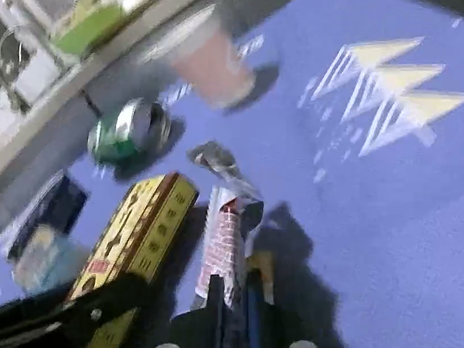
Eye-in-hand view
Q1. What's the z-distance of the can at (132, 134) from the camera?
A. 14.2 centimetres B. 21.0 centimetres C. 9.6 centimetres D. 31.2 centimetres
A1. D

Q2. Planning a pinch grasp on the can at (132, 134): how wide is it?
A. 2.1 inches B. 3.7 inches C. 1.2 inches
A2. A

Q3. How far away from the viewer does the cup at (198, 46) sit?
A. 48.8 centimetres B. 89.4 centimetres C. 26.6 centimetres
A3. C

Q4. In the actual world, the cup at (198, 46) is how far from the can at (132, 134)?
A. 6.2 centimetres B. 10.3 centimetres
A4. B

